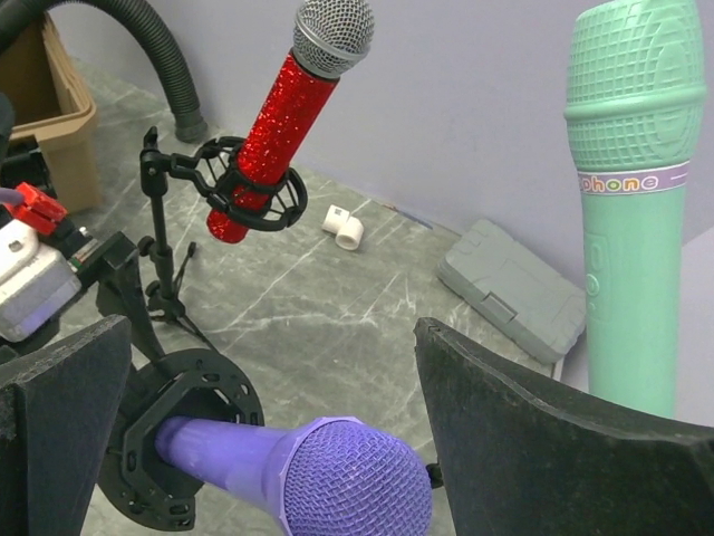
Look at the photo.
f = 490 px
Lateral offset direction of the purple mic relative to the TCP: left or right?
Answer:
right
